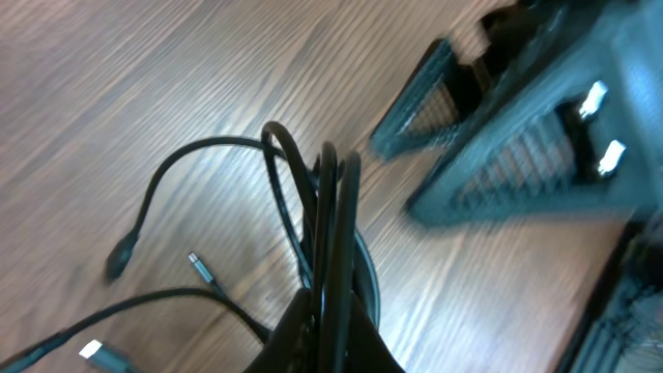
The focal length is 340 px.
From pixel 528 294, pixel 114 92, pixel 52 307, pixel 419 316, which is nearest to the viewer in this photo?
pixel 52 307

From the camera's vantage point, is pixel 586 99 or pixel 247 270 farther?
pixel 247 270

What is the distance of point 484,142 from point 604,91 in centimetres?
3.6

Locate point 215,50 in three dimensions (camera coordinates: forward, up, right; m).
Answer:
(0.350, 0.143, -0.122)

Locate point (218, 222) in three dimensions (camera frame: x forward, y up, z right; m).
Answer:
(0.330, -0.035, -0.112)

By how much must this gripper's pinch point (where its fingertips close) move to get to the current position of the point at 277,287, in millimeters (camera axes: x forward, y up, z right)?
(242, -67, -55)

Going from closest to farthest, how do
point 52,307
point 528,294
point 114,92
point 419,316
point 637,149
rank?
1. point 637,149
2. point 52,307
3. point 114,92
4. point 419,316
5. point 528,294

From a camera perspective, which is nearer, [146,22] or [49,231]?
[49,231]

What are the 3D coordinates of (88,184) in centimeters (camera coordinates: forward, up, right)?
(30.4, 0.2, -22.3)

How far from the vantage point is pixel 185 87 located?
0.34 m

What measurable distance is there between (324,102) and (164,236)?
0.703 feet

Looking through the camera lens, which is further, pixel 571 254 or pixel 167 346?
pixel 571 254

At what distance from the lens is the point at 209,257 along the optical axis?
1.064ft

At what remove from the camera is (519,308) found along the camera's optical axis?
410mm

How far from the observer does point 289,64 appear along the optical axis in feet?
1.21

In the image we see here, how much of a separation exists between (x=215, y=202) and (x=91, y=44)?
19.2cm

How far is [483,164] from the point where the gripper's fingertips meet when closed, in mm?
70

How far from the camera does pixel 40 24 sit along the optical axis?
310mm

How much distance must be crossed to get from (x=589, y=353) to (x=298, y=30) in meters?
0.52

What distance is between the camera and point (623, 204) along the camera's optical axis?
110mm

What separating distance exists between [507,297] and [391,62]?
1.042 feet

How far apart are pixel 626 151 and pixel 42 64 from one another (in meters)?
0.42

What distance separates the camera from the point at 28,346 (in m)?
0.28

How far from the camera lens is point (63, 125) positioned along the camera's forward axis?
11.99 inches

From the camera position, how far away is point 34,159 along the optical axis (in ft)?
0.97

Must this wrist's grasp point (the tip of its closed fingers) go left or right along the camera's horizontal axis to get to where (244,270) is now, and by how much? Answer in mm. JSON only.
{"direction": "left", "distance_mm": 85}

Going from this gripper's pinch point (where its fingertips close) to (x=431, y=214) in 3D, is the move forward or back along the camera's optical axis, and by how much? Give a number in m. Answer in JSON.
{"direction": "forward", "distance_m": 0.029}
